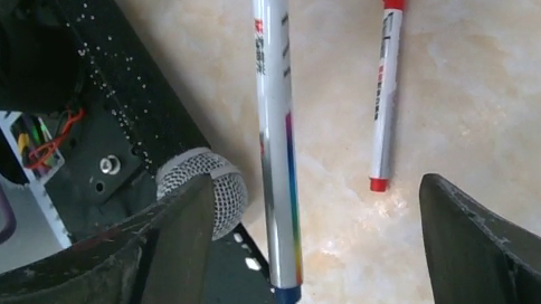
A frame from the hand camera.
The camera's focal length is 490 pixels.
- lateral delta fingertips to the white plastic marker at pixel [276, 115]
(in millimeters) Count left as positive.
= 12
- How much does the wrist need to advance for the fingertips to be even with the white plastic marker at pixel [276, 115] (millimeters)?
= 10
